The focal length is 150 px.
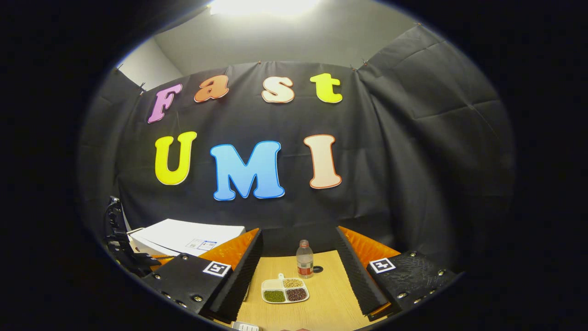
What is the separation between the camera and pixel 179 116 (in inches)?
23.65

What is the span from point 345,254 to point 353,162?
71.1 centimetres

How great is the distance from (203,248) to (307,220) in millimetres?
511

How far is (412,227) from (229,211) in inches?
36.82

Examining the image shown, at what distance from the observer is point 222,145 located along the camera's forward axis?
2.170ft

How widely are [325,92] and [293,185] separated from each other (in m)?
0.649

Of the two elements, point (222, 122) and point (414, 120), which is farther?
point (222, 122)

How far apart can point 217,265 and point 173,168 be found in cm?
78.5

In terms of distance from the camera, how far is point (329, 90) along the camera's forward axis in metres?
0.776

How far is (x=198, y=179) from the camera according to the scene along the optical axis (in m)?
0.623

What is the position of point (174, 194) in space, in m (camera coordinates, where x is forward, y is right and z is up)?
(0.577, -0.641, -0.161)

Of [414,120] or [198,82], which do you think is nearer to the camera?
[414,120]

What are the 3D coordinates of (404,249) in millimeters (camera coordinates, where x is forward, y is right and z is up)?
(516, 612, -513)

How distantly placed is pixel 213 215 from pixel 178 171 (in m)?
0.321

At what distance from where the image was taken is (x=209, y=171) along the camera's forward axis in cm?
64.1

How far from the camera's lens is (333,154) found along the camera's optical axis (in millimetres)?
749

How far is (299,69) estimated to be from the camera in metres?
0.770

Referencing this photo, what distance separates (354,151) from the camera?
2.477 ft

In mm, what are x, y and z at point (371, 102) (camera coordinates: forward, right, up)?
(747, 478, 463)

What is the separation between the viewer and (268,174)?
69.5 cm
